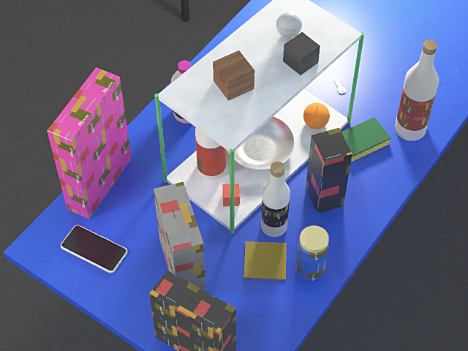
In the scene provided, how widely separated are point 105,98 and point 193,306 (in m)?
0.490

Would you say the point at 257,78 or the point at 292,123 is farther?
the point at 292,123

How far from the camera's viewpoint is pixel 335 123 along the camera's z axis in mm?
2411

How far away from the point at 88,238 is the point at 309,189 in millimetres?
514

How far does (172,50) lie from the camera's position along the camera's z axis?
11.421 ft

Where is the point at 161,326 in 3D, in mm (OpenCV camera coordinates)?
(-147, 309, 2031)

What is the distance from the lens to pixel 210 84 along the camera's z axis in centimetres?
208.7

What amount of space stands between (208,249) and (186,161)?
0.786ft

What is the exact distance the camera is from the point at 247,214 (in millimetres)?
2263

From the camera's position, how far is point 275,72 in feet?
6.907

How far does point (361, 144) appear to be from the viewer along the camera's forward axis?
2.358 m

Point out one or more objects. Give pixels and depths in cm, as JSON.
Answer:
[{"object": "box", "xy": [191, 316], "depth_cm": 190.9}]

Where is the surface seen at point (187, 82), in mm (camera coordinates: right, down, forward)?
(-98, -194, 2089)

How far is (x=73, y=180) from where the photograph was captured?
2.158 meters

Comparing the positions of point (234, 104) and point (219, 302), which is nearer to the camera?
point (219, 302)

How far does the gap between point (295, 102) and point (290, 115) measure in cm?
4.6

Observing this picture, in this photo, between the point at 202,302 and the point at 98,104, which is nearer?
the point at 202,302

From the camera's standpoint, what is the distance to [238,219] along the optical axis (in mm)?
2256
